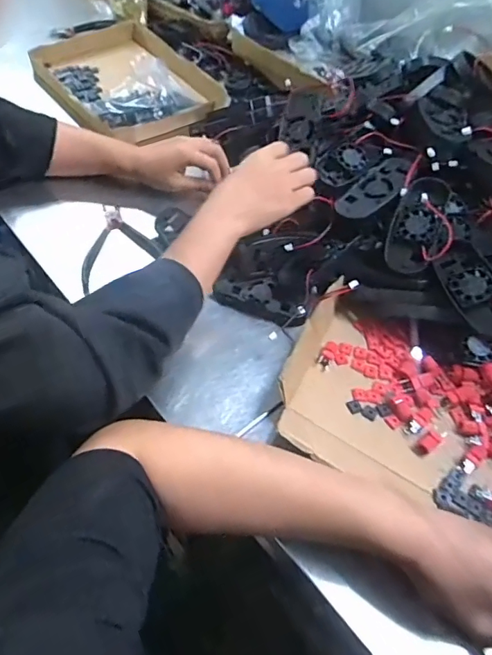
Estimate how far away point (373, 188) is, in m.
0.562
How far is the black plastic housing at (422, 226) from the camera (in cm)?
53.0
